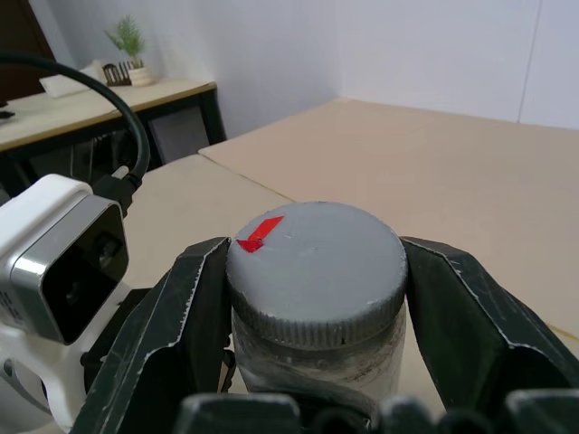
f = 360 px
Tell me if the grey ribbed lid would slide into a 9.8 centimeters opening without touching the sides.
yes
